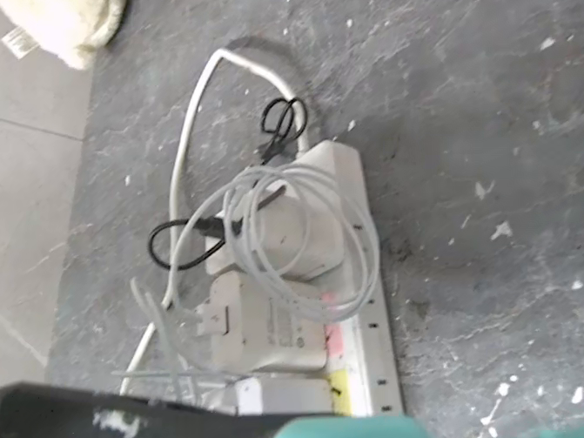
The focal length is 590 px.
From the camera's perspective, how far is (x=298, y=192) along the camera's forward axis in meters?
0.308

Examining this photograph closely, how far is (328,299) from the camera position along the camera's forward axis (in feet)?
1.073

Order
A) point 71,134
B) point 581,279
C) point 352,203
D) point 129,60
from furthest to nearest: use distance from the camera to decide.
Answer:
point 71,134
point 129,60
point 352,203
point 581,279

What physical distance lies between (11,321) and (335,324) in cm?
61.3

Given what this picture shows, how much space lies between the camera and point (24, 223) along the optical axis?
807 mm

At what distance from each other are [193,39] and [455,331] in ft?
1.266

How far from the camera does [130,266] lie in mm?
608

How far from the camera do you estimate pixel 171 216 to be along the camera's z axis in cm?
53.3

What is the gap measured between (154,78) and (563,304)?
484 mm

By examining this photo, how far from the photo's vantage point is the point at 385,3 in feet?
1.222

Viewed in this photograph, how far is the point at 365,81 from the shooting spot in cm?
37.6

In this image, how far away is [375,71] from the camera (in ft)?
1.220

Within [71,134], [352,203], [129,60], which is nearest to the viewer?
[352,203]

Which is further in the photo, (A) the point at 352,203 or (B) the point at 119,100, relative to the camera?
(B) the point at 119,100

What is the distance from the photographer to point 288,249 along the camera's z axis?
30.3cm

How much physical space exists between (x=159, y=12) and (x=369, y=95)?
0.347 m

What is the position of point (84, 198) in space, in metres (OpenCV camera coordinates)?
(-0.239, -0.022, 0.726)

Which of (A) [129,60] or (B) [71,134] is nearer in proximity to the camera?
(A) [129,60]

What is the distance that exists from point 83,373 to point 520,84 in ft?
1.788

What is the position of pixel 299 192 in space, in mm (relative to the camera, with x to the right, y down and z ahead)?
(5, -13, 309)

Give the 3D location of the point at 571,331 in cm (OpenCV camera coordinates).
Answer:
(12.6, 4.8, 25.1)
